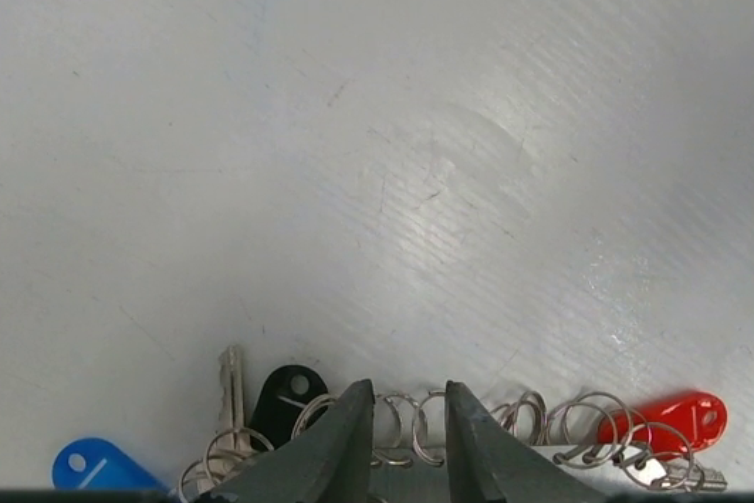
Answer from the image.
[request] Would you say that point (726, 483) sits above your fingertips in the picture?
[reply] no
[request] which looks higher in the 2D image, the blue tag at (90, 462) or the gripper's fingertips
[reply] the gripper's fingertips
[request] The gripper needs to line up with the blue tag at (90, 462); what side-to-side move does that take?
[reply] left by 3.9 inches
